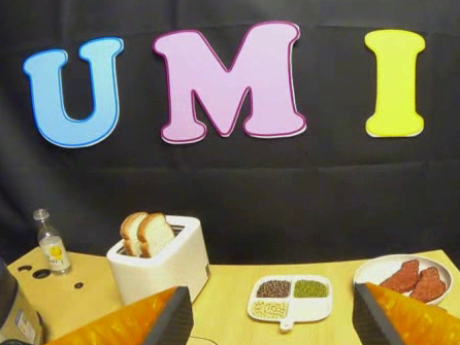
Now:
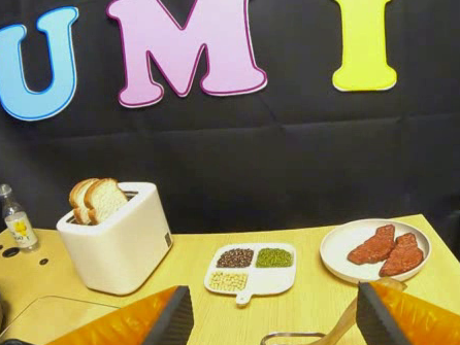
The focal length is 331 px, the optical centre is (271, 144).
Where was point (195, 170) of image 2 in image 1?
[231, 205]
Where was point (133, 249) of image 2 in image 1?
[181, 280]
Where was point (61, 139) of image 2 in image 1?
[100, 169]
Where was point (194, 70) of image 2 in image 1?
[237, 112]
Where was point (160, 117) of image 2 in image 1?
[198, 153]
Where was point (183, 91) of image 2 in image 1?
[225, 131]
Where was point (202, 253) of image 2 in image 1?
[242, 284]
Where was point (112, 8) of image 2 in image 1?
[159, 44]
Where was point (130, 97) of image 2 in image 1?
[173, 133]
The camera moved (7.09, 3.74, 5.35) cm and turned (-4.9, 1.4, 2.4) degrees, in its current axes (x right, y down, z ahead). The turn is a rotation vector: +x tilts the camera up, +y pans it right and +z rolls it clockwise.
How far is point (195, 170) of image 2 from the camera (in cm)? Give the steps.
Same point in image 1: (231, 205)
Lens distortion: too large to triangulate
Depth ≈ 77.2 cm
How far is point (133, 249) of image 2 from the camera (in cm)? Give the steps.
Same point in image 1: (181, 280)
Lens distortion: too large to triangulate
Depth ≈ 51.7 cm
